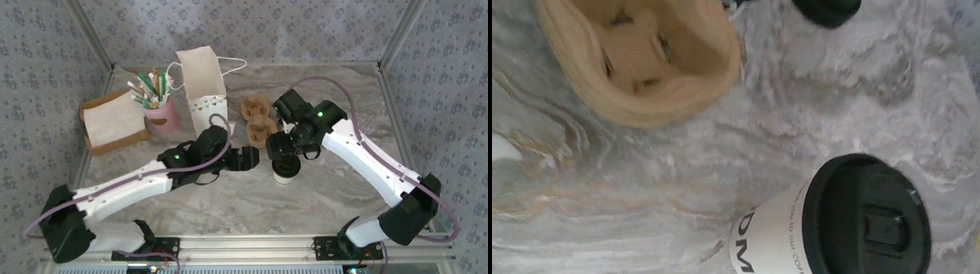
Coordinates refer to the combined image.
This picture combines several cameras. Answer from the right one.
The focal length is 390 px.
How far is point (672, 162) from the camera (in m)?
0.278
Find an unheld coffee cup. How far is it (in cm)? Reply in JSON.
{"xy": [828, 241], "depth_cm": 19.0}
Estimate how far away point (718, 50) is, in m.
0.249
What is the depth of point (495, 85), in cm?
22.7
